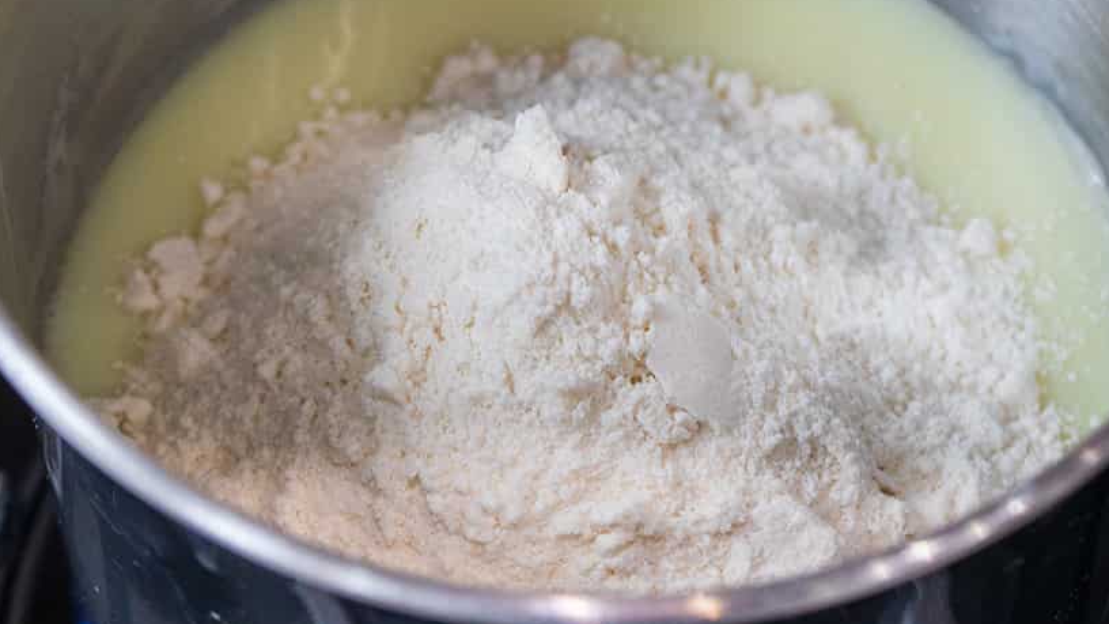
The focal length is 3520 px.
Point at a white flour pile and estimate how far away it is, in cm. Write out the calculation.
Pixel: (590, 335)
Edges: (129, 303), (1034, 350)
Size in pixels = √((1034 − 129)² + (350 − 303)²) = 906 px
True size ≈ 11.4 cm
Distance from the camera = focal length × true size / size in pixels = 3520 × 11.4 / 906 = 44.3 cm
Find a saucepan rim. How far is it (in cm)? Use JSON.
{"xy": [567, 607], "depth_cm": 35.6}
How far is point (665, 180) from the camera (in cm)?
45.4
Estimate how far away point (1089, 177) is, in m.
0.495
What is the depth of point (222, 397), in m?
0.442
